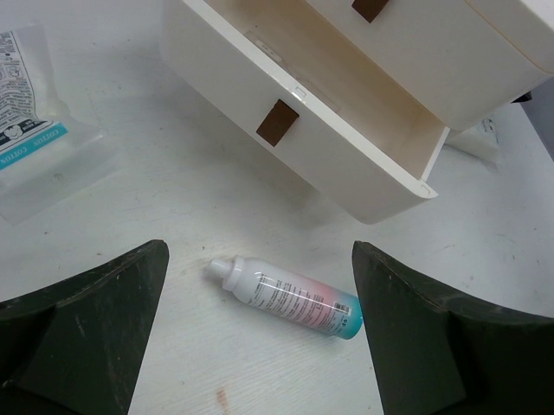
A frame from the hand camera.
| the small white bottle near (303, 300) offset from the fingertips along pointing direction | 5.3 cm. |
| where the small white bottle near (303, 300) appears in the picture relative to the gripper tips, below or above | Below. |
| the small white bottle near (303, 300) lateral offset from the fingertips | Right by 3.5 cm. |
